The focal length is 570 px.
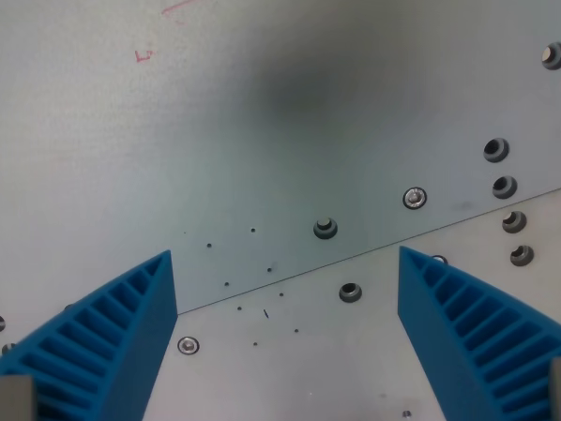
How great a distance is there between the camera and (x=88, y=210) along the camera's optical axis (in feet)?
1.38

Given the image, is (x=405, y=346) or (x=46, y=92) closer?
(x=46, y=92)

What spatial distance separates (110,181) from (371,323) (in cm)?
23.7

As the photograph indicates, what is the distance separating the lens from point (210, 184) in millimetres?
416

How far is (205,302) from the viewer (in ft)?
1.50

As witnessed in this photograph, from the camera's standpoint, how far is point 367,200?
42.5 cm

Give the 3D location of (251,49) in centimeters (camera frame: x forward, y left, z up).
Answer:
(37.7, 1.9, 10.6)

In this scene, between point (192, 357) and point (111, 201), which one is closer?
point (111, 201)

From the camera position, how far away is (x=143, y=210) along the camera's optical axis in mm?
422

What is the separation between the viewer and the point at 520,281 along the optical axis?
459 mm

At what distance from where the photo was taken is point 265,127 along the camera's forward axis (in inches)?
15.70

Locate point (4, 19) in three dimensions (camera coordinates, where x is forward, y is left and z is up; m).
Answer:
(0.365, 0.175, 0.121)

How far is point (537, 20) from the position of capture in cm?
37.5

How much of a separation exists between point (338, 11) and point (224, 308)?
0.795 ft

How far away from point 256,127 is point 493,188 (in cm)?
18.2

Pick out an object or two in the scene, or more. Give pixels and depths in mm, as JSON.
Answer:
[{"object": "bare grey metal tabletop", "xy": [259, 130], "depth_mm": 400}]

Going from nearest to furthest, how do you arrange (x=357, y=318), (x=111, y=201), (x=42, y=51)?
(x=42, y=51) < (x=111, y=201) < (x=357, y=318)
